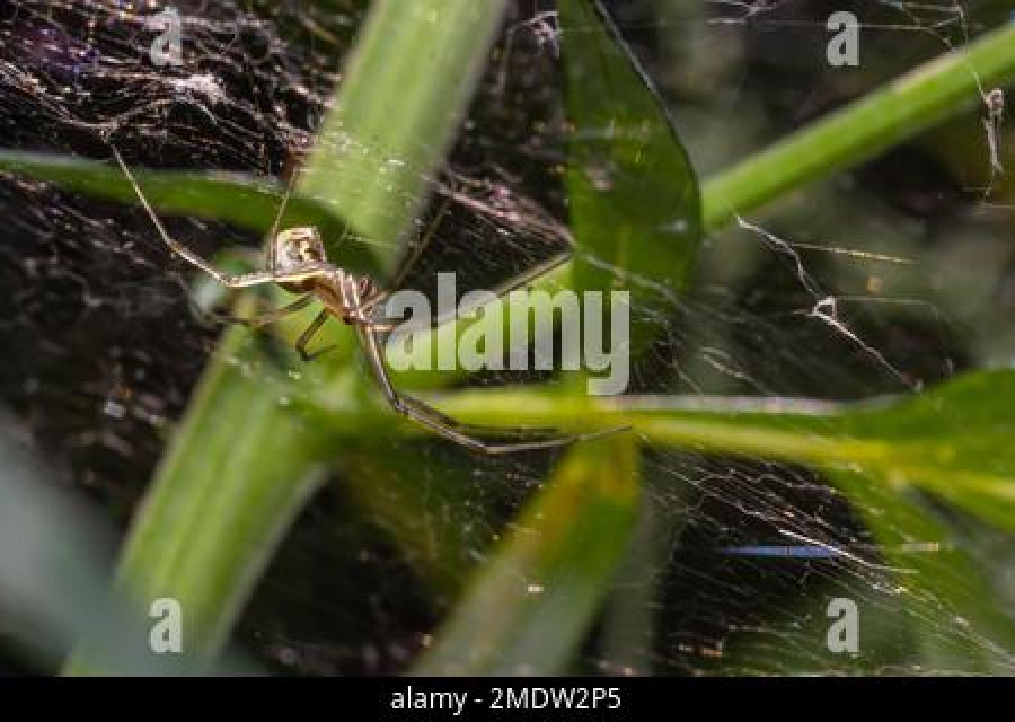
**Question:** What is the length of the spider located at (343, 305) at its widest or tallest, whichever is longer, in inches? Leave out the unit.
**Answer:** 0.9

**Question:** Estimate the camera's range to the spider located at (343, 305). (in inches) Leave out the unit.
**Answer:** 4.6

